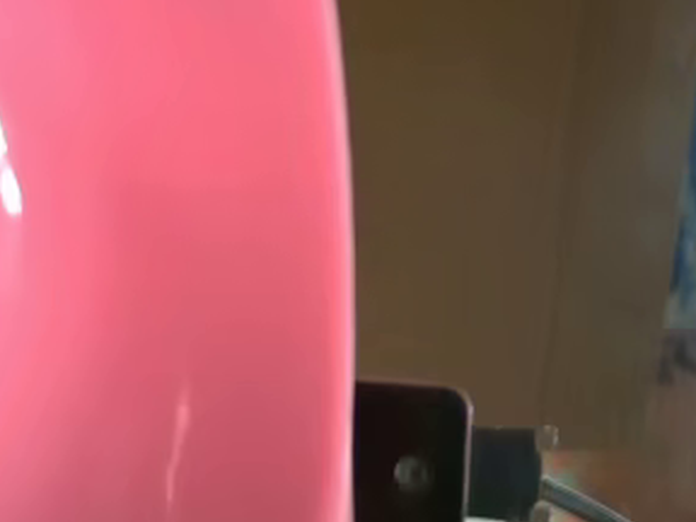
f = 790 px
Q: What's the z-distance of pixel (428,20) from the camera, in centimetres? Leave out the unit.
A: 79.2
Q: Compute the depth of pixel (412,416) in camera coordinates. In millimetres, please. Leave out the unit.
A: 177
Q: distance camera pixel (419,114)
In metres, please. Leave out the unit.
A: 0.806
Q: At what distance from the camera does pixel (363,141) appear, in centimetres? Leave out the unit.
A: 80.3
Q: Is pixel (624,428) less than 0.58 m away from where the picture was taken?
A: no
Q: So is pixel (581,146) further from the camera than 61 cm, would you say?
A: yes
